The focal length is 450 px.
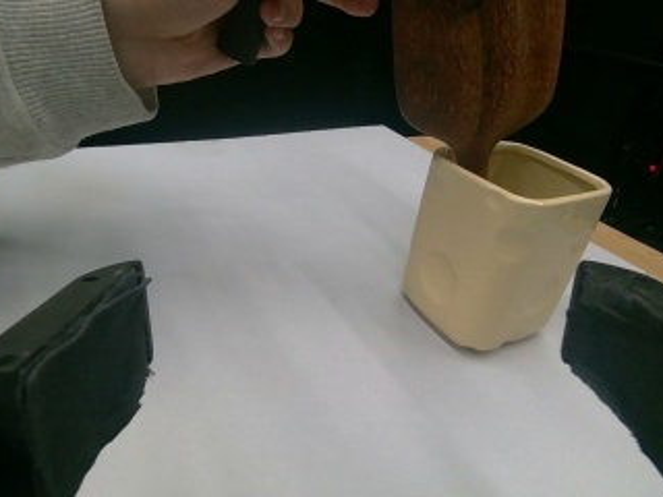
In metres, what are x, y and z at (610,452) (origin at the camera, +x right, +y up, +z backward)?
(0.143, -0.105, -0.234)

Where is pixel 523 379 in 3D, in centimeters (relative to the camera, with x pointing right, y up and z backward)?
(11.4, -7.8, -27.0)

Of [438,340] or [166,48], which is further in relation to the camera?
[438,340]

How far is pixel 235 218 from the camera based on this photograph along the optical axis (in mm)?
395

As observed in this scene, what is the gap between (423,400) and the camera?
249 mm

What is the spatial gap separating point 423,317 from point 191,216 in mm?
215

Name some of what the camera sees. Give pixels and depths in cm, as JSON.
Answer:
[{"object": "cream square ceramic cup", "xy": [502, 249], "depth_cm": 24.0}]

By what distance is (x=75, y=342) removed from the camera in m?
0.064

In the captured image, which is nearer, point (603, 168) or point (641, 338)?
point (641, 338)

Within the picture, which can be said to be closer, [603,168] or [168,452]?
[168,452]

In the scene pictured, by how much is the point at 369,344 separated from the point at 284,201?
7.71 inches

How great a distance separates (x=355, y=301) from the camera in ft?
1.041

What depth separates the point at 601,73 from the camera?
4.509 ft

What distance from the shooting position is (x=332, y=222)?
410 millimetres

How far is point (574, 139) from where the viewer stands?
1.493 meters

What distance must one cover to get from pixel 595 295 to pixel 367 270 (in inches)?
10.60

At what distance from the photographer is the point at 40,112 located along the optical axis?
22.8 cm

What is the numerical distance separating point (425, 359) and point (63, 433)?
0.239 meters
